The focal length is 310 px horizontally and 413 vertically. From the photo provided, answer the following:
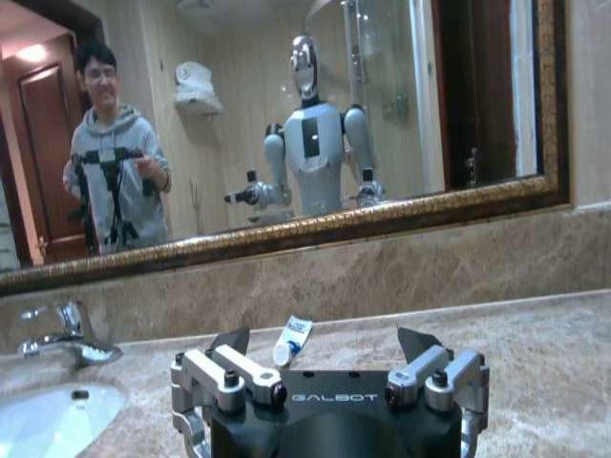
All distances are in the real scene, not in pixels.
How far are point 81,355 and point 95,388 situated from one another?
110mm

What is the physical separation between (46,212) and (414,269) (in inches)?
105.39

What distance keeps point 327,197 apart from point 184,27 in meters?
2.101

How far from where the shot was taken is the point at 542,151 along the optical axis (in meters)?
0.569

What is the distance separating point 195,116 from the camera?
276.6cm

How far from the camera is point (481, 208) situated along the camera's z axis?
1.966 ft

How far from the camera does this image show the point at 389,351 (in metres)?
0.533

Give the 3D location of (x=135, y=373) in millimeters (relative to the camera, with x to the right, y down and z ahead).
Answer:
(-355, 210, 633)

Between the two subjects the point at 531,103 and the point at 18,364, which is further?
the point at 18,364

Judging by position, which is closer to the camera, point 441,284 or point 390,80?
point 441,284

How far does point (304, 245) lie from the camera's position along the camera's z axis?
0.677 meters

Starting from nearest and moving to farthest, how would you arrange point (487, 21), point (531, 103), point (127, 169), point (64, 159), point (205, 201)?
point (531, 103), point (487, 21), point (127, 169), point (64, 159), point (205, 201)

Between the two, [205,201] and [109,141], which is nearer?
[109,141]

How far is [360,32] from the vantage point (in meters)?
2.291

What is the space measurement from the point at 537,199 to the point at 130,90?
98.50 inches

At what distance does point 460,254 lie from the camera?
24.37 inches

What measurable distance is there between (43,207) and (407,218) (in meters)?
2.682

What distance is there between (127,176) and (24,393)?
1.141 meters

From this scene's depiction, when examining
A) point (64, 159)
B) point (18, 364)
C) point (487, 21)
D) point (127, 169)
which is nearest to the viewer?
point (18, 364)

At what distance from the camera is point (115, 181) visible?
5.381 feet

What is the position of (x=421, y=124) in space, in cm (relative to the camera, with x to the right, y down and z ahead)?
(76.7, -57.1, 210.0)

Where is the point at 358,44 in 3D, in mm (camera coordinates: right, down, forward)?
(372, -1072, 2299)

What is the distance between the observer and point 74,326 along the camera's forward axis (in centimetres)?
68.8
